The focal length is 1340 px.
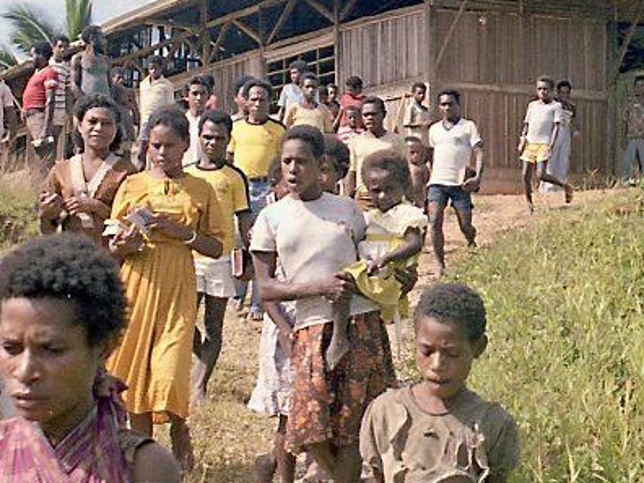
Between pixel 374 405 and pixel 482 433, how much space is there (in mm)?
343

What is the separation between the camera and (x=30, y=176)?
1430 cm

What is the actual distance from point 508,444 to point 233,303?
8.59 metres

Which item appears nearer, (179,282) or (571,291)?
(179,282)

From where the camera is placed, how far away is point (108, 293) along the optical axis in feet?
7.90

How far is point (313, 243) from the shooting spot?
5.57 meters

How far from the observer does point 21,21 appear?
32986 mm

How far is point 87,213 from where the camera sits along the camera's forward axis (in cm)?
619

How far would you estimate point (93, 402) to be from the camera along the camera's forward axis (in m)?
2.35

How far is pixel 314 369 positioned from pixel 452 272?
20.1 feet

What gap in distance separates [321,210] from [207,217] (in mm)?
654

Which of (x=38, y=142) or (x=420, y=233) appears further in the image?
(x=38, y=142)

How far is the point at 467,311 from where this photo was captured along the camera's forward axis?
12.3ft

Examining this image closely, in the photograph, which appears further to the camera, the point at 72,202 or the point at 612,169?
the point at 612,169

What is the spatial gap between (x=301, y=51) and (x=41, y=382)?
1771cm

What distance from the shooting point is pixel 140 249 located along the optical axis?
584 cm

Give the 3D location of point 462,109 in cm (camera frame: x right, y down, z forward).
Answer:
(185, -174, 1763)

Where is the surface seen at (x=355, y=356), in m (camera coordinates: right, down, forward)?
(0.14, 0.47, 5.44)

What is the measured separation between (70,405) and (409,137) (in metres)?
10.6

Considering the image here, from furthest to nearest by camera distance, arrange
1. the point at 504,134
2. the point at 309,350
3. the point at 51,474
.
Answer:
1. the point at 504,134
2. the point at 309,350
3. the point at 51,474

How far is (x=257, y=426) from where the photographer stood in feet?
24.8

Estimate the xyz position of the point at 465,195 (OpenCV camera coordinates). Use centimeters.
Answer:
(130, -41, 1206)

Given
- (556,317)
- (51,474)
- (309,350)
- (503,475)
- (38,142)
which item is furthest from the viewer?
(38,142)
